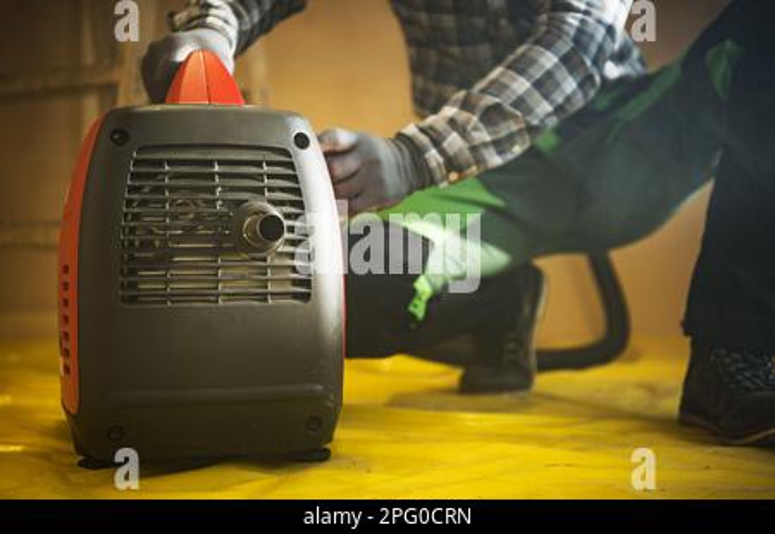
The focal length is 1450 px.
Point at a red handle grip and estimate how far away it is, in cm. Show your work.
Position in the image: (204, 81)
Opposite edges: (174, 78), (238, 86)
Span in the image = √((238 − 174)² + (86 − 78)²) = 64 px
Real span ≈ 6.8 cm
Depth = focal length × real span / span in the image = 1450 × 6.8 / 64 = 154.1 cm
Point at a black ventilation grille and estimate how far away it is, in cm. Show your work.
Position in the image: (204, 223)
Opposite edges: (123, 224), (307, 231)
Span in the image = √((307 − 123)² + (231 − 224)²) = 184 px
Real span ≈ 18.3 cm
Depth = focal length × real span / span in the image = 1450 × 18.3 / 184 = 144.2 cm
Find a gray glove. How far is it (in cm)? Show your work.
Position in the image: (372, 169)
Opposite edges: (324, 154), (429, 183)
Span in the image = √((429 − 324)² + (183 − 154)²) = 109 px
Real span ≈ 12.5 cm
Depth = focal length × real span / span in the image = 1450 × 12.5 / 109 = 166.3 cm
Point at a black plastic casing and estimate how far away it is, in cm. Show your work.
Position in the image: (204, 343)
Opposite edges: (190, 105), (214, 453)
Span in the image = √((214 − 190)² + (453 − 105)²) = 349 px
Real span ≈ 34.8 cm
Depth = focal length × real span / span in the image = 1450 × 34.8 / 349 = 144.6 cm
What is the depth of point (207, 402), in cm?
144.7
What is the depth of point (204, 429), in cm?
146.2
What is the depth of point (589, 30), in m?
1.894
